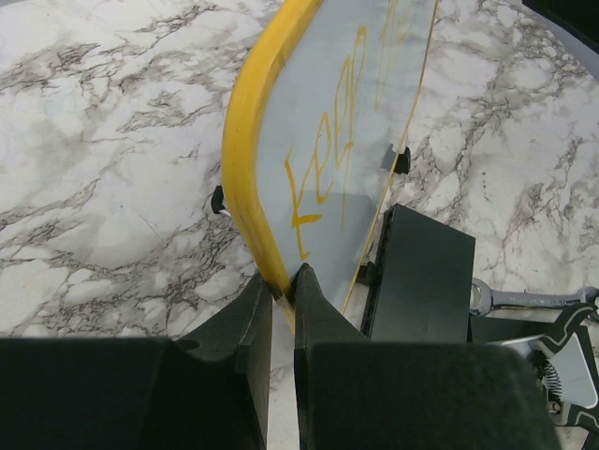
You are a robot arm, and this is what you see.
What distance separates the point at <337, 207> from the camera in centimeters? Answer: 18.1 cm.
How far from the point at <450, 40> is the point at <337, 207> in centimeters? Answer: 49.0 cm.
Please determine whether the point at <227, 410> is closer to the camera than the point at <37, 154>. Reply YES or NO. Answer: YES.
Not the pixel distance, the real one: how far is the point at <481, 264> from the point at <227, 410> in centimeters? Answer: 41.9 cm.
